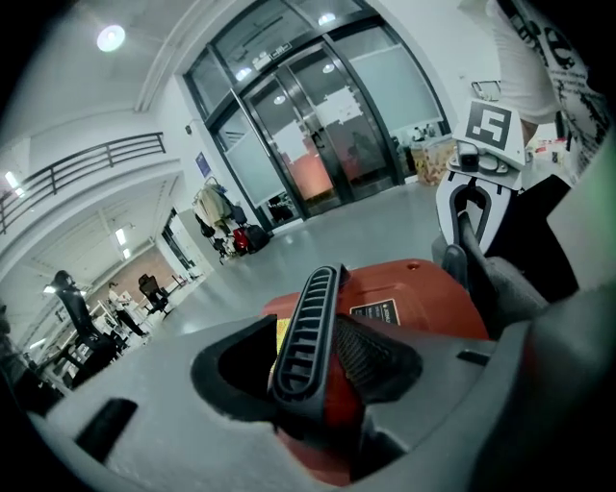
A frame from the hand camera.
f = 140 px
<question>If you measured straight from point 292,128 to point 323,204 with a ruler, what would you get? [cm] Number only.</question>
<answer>136.2</answer>
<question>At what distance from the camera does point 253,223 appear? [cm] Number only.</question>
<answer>290.6</answer>
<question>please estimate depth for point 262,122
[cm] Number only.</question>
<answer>196.1</answer>
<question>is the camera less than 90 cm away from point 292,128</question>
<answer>no</answer>
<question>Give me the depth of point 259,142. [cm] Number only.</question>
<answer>217.6</answer>
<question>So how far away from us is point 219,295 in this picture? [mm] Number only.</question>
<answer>1535</answer>
